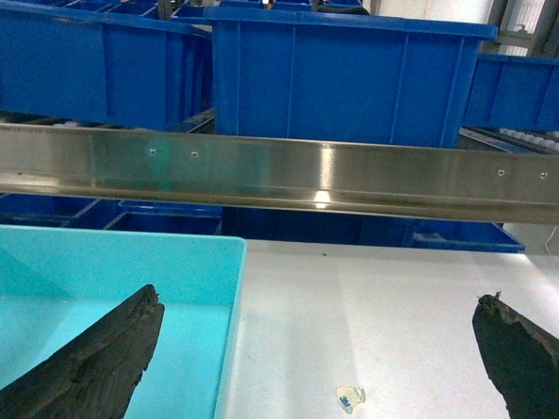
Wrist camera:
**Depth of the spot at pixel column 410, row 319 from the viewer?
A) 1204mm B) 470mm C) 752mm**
B) 470mm

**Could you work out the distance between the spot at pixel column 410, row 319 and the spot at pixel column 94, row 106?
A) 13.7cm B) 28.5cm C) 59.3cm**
C) 59.3cm

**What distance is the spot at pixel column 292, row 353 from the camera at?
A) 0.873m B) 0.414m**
B) 0.414m

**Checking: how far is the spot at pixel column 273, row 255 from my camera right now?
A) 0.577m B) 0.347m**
A) 0.577m

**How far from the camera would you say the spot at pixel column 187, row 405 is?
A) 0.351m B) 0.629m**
A) 0.351m

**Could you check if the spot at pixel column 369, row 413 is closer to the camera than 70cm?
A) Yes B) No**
A) Yes

